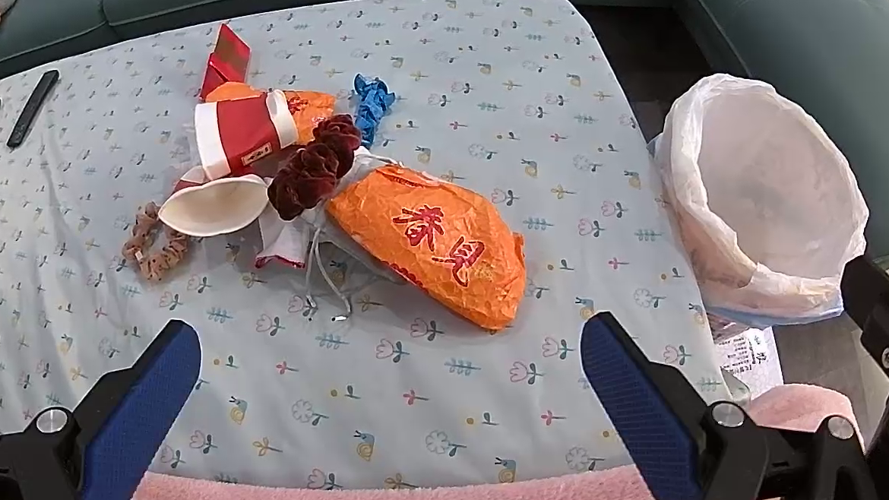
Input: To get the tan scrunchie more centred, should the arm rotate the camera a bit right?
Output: no
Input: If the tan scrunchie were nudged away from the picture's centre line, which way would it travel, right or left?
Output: left
